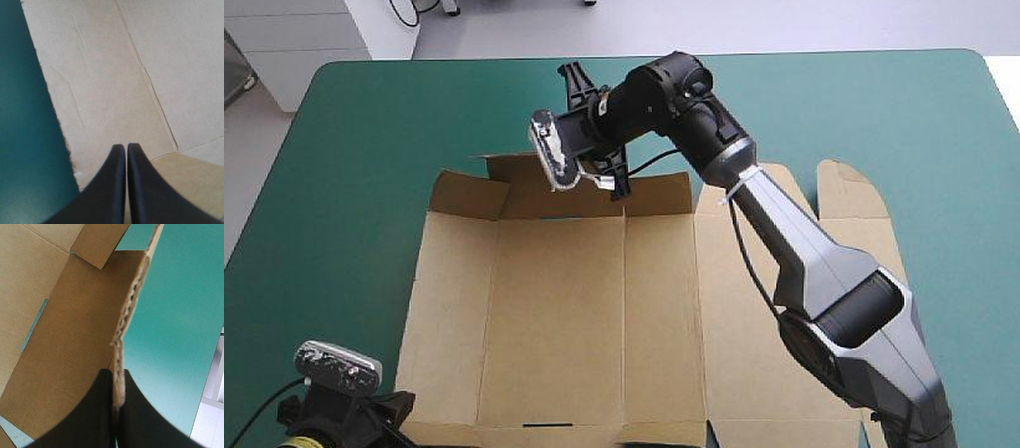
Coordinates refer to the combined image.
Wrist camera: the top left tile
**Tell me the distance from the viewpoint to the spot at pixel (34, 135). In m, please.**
0.214m.

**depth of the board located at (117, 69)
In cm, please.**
21.4cm.

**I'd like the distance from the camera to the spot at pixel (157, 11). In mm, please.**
235mm.

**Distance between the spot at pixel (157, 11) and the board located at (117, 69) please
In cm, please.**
7.9cm.

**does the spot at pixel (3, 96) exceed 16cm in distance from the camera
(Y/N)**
Y.

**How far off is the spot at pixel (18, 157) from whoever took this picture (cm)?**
21.0cm.

